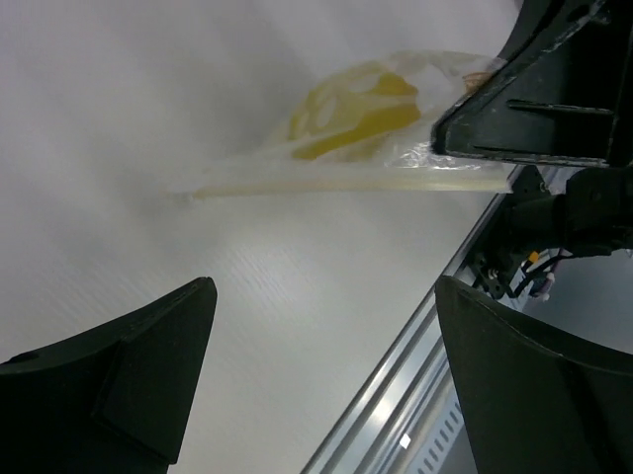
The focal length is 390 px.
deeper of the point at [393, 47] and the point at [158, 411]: The point at [393, 47]
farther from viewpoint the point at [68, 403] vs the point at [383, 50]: The point at [383, 50]
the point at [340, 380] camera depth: 13 in
